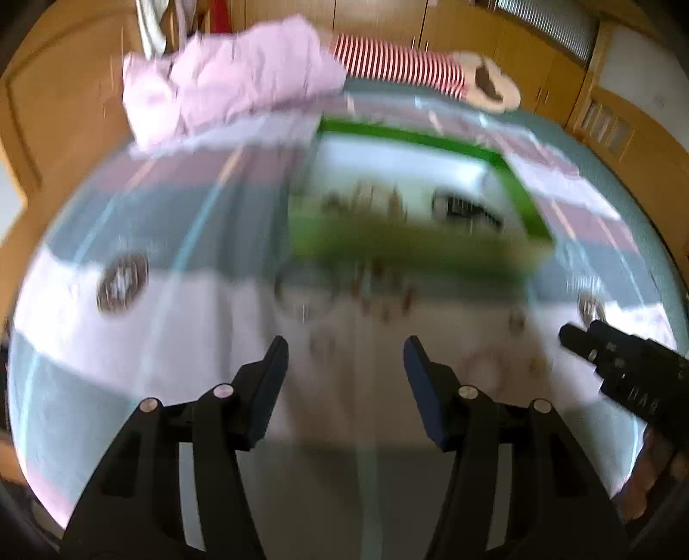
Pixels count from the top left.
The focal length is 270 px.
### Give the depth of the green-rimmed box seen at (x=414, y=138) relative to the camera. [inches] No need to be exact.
About 13 in.

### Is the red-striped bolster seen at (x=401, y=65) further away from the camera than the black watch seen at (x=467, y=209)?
Yes.

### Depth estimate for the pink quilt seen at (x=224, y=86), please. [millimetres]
404 mm or so.

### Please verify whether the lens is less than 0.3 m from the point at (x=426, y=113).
No.

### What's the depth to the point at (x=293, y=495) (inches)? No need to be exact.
About 6 in.

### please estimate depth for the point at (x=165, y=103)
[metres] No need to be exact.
Maybe 0.35 m.

